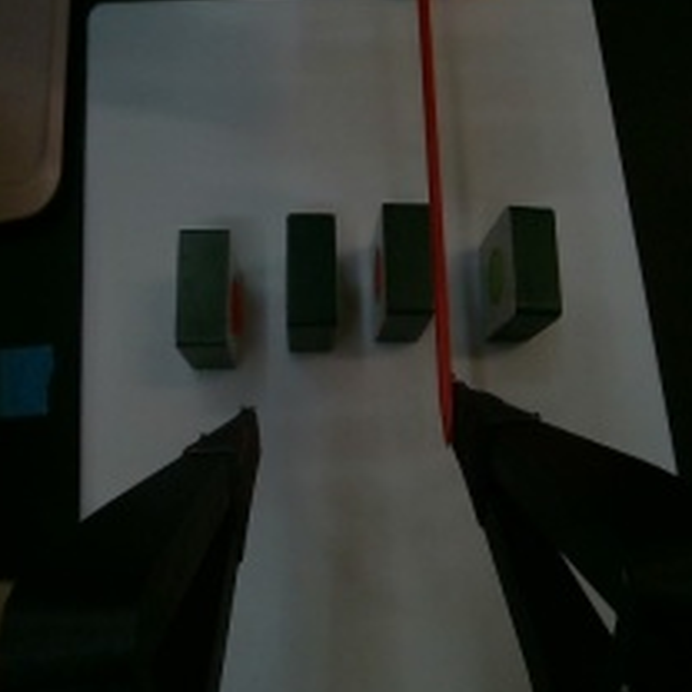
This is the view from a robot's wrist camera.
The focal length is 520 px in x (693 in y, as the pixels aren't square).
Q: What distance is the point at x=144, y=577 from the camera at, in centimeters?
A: The distance between the lens and the point at x=144, y=577 is 7.3 centimeters.
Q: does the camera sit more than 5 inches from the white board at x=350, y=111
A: yes
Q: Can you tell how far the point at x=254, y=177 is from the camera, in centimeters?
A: The depth of the point at x=254, y=177 is 24.2 centimeters.
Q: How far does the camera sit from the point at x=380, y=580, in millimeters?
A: The z-distance from the camera to the point at x=380, y=580 is 208 millimeters.
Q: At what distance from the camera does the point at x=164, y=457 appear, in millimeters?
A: From the viewpoint of this photo, the point at x=164, y=457 is 215 millimeters away.
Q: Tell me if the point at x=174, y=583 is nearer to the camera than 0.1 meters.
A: yes
